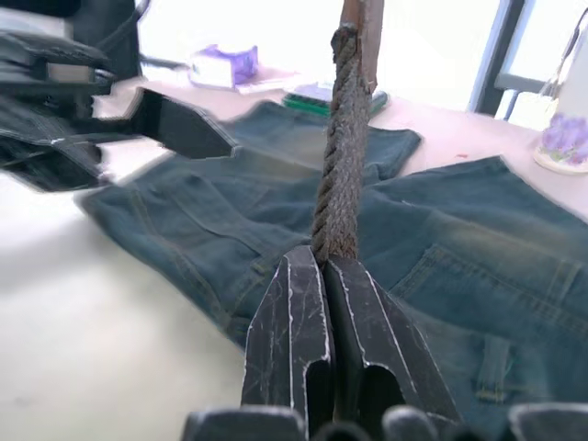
| range the point at 219,48 to the point at 525,356 (millimeters) | 634 |
| distance camera to the point at 422,197 (millimeters) | 353 |
| measured depth of the point at 219,48 (millimeters) | 638 |
| distance camera to the point at 138,133 (millimeters) | 210 |
| farther one between the point at 525,356 and the point at 31,269 | point at 31,269 |
